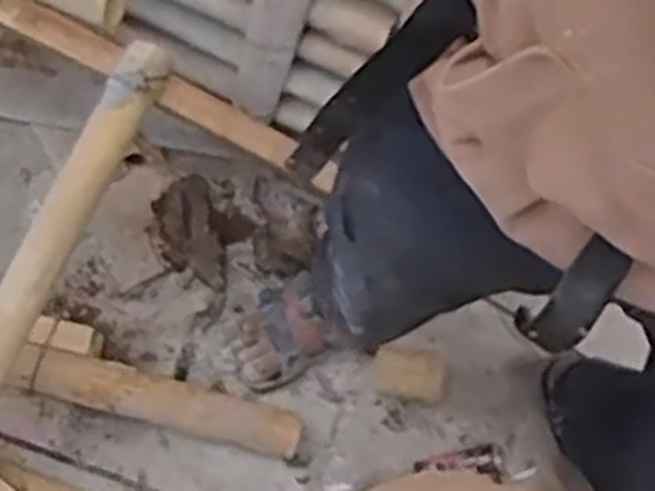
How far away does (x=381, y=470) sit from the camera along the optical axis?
1280 millimetres

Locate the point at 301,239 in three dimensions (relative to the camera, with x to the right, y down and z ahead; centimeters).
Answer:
(-3.4, -0.8, 132.8)

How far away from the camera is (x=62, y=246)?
110.2 cm

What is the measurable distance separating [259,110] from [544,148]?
3.003 ft

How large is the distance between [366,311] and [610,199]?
1.420 feet

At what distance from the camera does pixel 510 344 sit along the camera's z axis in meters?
1.341

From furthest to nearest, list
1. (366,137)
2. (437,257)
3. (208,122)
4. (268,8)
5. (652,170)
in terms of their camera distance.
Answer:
1. (208,122)
2. (268,8)
3. (437,257)
4. (366,137)
5. (652,170)

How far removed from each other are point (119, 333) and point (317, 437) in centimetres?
28.6

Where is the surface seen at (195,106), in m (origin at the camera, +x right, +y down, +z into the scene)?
(-0.154, -0.163, 1.210)

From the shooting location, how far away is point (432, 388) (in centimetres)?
128.5

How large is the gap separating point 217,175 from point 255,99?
0.140 metres

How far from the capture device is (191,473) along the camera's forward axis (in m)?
1.294

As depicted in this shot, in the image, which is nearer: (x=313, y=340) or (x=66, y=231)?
(x=66, y=231)

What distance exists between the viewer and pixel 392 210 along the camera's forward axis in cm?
65.1

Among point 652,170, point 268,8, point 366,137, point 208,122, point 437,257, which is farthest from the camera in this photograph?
point 208,122

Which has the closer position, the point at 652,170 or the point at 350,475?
the point at 652,170

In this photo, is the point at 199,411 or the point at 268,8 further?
the point at 199,411

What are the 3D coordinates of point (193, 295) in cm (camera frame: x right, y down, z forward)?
(-17.2, 6.4, 133.1)

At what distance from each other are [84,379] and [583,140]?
3.212ft

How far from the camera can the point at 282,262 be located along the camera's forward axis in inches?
52.18

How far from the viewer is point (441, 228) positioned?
655 mm

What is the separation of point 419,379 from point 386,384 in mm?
40

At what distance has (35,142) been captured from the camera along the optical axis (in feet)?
4.468
